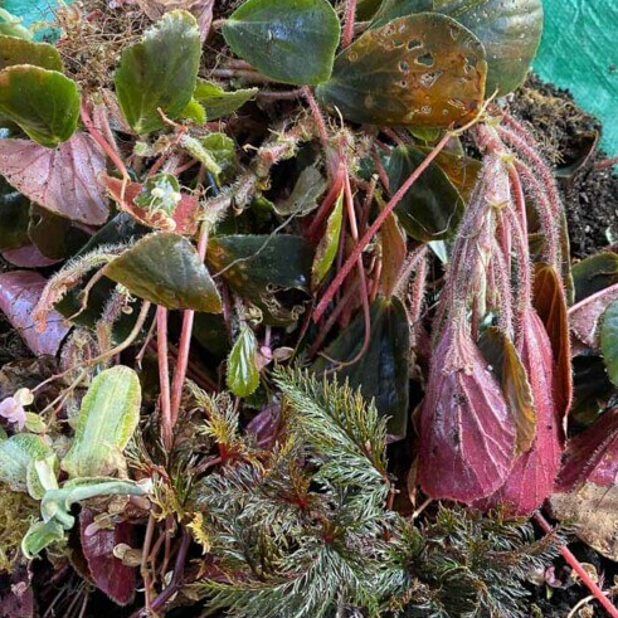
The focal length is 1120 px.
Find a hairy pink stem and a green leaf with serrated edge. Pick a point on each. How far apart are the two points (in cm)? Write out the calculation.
Hairy pink stem: pixel (375, 228), depth ≈ 53.2 cm
Green leaf with serrated edge: pixel (409, 74), depth ≈ 52.7 cm
Gap in the image plane ≈ 7.4 cm
Depth gap = 53.2 - 52.7 = 0.5 cm
Distance = sqrt(gap in the image plane^2 + depth gap^2) = sqrt(7.4^2 + 0.5^2) = 7.4 cm
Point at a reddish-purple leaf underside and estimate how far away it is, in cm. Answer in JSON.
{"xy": [546, 428], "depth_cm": 53.0}
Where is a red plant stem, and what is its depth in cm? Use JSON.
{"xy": [186, 337], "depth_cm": 51.2}
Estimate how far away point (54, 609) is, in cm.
55.9
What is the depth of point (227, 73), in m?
0.621
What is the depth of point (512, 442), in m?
0.506
